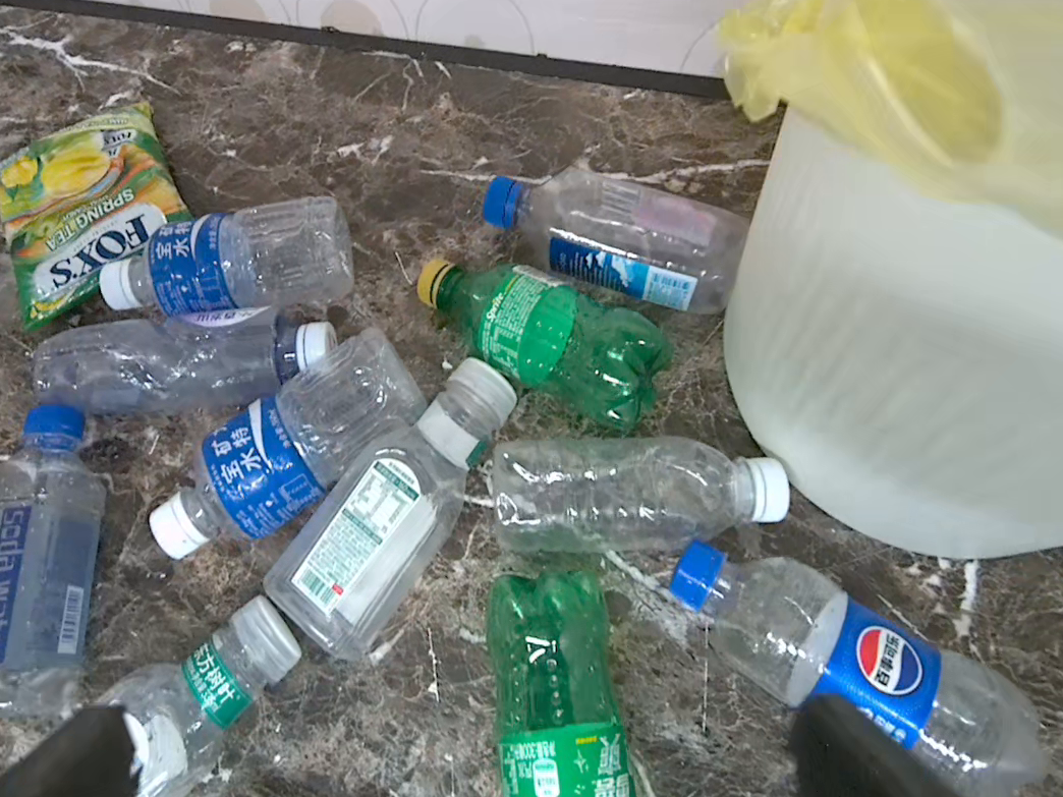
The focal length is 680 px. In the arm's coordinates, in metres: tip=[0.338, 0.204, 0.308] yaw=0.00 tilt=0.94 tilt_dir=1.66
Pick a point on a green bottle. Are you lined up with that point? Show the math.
Green bottle: pixel (554, 724)
Where the gripper would land if lowered straight down: (528, 722)
Gap right in the image: about 0.012 m
Gap up in the image: about -0.001 m
Image right, in the arm's axes = (cos(yaw), sin(yaw)) = (cos(0.00), sin(0.00)) = (1.000, 0.000)
Image up, in the arm's axes = (-sin(yaw), cos(yaw)) = (0.000, 1.000)
Move = gap right * image right + gap up * image up = 0.012 * (1.000, 0.000) + (-0.001) * (0.000, 1.000) = (0.012, -0.001) m
New position = tip + move = (0.338, 0.204) + (0.012, -0.001) = (0.350, 0.203) m
Length of the move = sqrt(0.012^2 + (-0.001)^2) = 0.012 m
Lined up (within 0.02 m)? 0.012 < 0.02, so yes
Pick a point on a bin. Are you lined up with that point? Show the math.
Bin: pixel (1020, 395)
Where the gripper would land if lowered straight down: (528, 722)
Gap right in the image: about 0.162 m
Gap up in the image: about 0.083 m
Image right, in the arm's axes = (cos(yaw), sin(yaw)) = (cos(0.00), sin(0.00)) = (1.000, 0.000)
Image up, in the arm's axes = (-sin(yaw), cos(yaw)) = (0.000, 1.000)
Move = gap right * image right + gap up * image up = 0.162 * (1.000, 0.000) + 0.083 * (0.000, 1.000) = (0.162, 0.083) m
New position = tip + move = (0.338, 0.204) + (0.162, 0.083) = (0.500, 0.287) m
Length of the move = sqrt(0.162^2 + 0.083^2) = 0.182 m
Lined up (within 0.02 m)? 0.182 >= 0.02, so no
